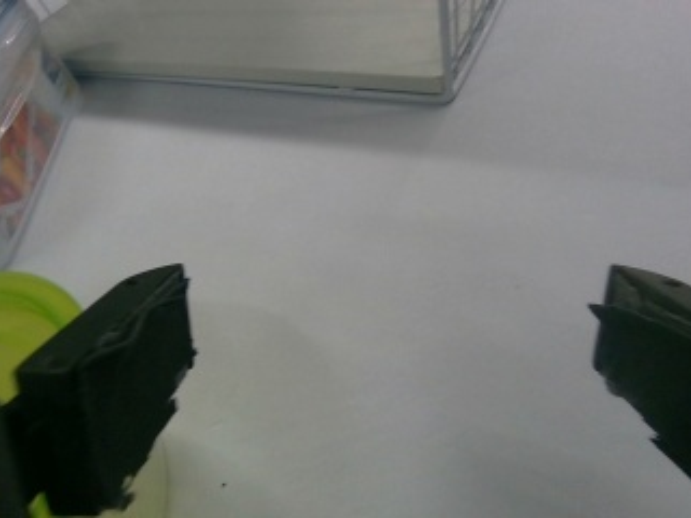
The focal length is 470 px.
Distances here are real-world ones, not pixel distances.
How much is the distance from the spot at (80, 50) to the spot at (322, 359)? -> They're about 325 mm apart.
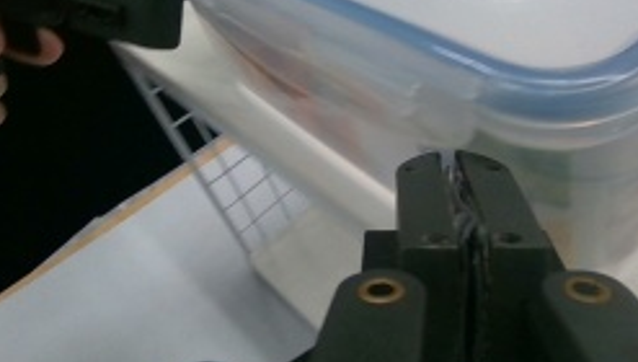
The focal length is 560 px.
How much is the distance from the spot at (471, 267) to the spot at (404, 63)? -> They're about 66 mm apart.
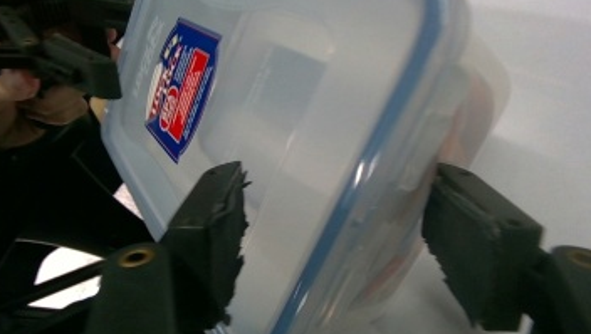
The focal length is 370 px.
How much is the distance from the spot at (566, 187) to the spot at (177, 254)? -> They're about 137 mm apart.
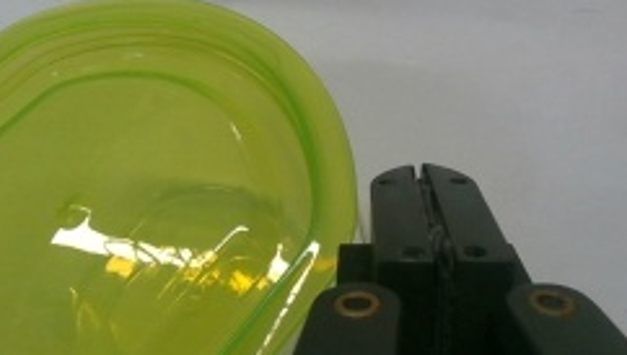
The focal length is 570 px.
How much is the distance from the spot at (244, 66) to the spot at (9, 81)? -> They're about 77 mm apart.
